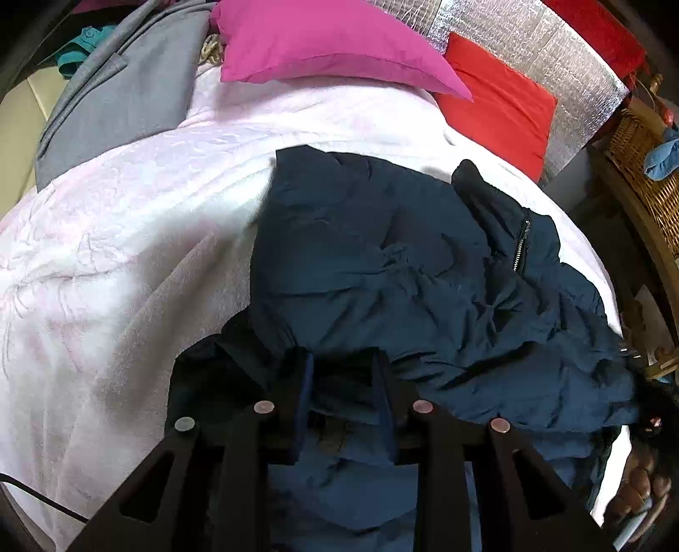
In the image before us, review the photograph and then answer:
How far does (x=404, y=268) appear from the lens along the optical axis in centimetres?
14.0

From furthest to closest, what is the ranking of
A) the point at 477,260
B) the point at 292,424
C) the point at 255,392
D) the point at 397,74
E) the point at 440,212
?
the point at 397,74
the point at 440,212
the point at 477,260
the point at 255,392
the point at 292,424

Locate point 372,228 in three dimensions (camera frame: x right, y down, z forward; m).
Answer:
(0.020, -0.037, 0.156)

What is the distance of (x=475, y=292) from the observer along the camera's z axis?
148 millimetres

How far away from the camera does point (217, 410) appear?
97 mm

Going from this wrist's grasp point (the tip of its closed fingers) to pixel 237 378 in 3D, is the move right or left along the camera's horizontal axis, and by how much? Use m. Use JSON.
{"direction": "left", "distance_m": 0.046}

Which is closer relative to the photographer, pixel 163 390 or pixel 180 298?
pixel 163 390

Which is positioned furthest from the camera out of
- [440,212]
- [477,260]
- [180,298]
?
[440,212]

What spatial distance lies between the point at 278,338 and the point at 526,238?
0.818 feet

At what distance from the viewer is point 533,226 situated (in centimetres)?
21.6

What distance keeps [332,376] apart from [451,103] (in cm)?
65.7

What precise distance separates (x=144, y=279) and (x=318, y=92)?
0.325 metres

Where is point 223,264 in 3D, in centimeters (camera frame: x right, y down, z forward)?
(-7.5, -1.6, 15.6)

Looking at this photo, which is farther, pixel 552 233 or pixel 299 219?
pixel 552 233

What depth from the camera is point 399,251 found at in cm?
14.8

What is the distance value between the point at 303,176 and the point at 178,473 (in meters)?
0.170

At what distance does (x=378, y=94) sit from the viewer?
301 mm

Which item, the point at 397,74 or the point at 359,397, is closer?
the point at 359,397

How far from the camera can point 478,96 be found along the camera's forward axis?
1.481 feet

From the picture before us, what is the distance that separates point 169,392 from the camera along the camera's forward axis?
98 mm

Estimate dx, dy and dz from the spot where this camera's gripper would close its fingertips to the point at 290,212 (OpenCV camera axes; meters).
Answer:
(-0.027, -0.079, 0.010)

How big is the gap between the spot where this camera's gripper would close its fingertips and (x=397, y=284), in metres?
0.049

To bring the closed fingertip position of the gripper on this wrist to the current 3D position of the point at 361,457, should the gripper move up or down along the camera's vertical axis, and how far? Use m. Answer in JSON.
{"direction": "down", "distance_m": 0.042}

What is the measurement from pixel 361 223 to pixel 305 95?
0.887ft

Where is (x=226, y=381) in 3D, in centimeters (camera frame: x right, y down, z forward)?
(-5.1, 4.2, 10.5)

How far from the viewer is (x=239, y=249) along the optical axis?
16.6 centimetres

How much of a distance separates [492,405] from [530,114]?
2.593ft
